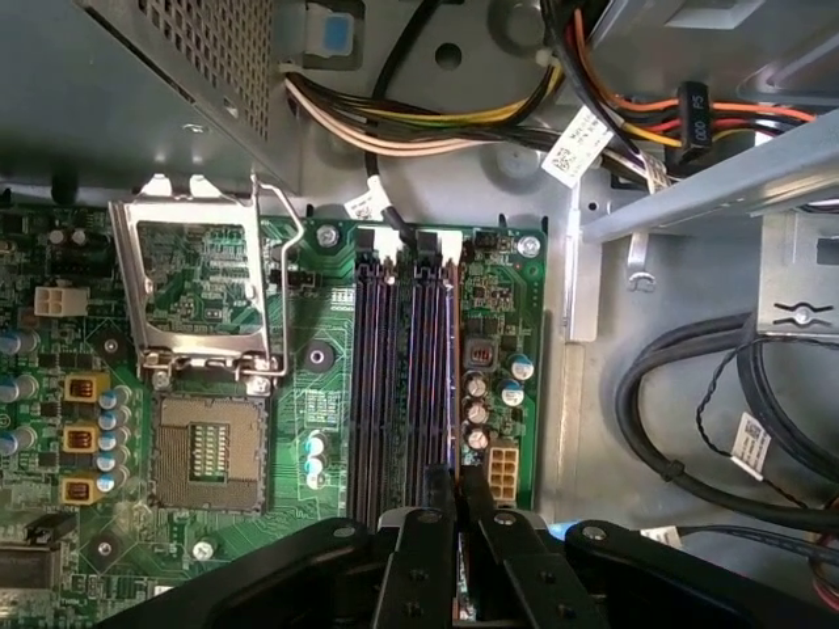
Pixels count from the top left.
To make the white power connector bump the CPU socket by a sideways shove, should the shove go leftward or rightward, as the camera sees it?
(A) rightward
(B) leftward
B
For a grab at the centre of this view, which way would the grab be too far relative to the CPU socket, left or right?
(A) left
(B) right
B
